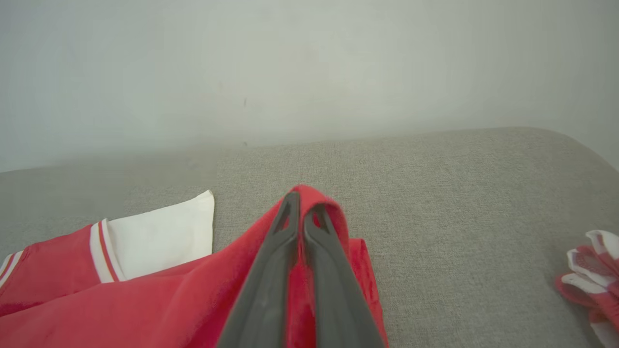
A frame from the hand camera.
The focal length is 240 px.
**Of pixel [395, 28] and pixel [216, 144], which one is farther from the camera?**
pixel [216, 144]

**Which is farther out, pixel [399, 38] or pixel [370, 102]?**
pixel [370, 102]

**What's the camera's distance to pixel [451, 204], in centimeters? Just the number.**
22.7

**Tell me the distance between the camera and pixel [440, 63]. (Unit: centimeters) Just the number.**
37.4

**From where this photo was taken, how far away is pixel [103, 66], in centimeters? Just the number.**
38.5

**How far is pixel [103, 66] located from pixel [399, 38], in centimeters? Just the number.**
49.2

**What is the true 3D distance from pixel [451, 204] to pixel [395, 28], in centimeters? Just the number.**
28.0

**How far does pixel [216, 144] sit from pixel [370, 102], in centimeters? Just the number.**
32.5

